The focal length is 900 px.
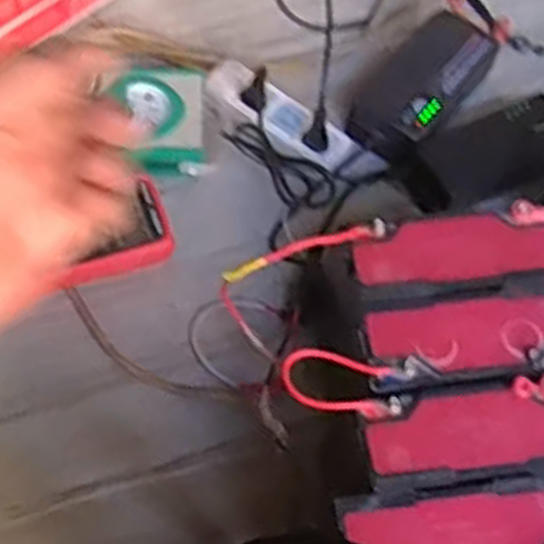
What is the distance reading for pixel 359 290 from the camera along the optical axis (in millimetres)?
758

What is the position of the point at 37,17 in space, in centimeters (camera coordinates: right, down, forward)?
(-25.4, -27.5, 97.0)

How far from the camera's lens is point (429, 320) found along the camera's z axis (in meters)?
0.736

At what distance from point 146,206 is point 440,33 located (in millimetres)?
375

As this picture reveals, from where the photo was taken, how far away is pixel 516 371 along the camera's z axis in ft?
2.358

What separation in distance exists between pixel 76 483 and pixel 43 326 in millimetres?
155

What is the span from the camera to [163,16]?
105.4cm

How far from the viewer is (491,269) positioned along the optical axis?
77.1 cm

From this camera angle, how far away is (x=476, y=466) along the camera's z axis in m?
0.682

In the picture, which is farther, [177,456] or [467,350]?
[177,456]

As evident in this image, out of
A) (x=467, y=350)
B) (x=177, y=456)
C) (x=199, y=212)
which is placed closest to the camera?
(x=467, y=350)

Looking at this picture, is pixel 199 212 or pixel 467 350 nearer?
pixel 467 350

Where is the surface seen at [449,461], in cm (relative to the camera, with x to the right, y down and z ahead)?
(12.8, 14.1, 68.1)

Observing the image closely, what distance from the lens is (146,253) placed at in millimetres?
859

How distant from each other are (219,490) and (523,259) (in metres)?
0.332

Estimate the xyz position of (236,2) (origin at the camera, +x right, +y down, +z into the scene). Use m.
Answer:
(-0.045, -0.313, 1.080)

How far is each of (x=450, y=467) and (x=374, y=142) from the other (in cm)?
40.1

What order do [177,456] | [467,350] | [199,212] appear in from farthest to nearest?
[199,212]
[177,456]
[467,350]

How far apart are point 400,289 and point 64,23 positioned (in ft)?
1.675

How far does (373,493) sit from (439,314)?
0.522 feet

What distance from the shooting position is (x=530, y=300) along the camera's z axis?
76.0 cm

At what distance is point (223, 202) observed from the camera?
0.929 metres
